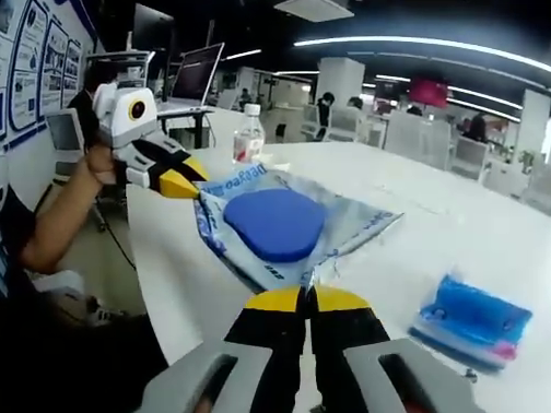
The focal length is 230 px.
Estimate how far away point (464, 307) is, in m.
0.171
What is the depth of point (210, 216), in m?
0.198
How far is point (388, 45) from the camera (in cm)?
405.2
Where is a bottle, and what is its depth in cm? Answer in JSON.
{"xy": [249, 138], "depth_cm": 43.6}
